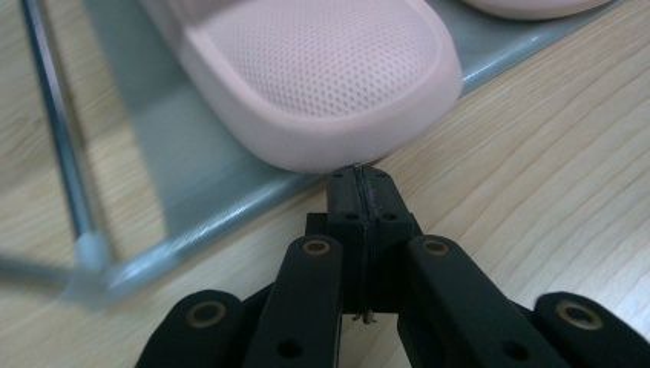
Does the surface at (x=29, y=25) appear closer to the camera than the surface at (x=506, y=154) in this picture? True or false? False
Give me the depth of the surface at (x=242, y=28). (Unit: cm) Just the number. 13.1
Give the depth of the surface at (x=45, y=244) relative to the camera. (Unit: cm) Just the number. 14.1
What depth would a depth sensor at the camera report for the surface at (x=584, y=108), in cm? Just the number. 13.4
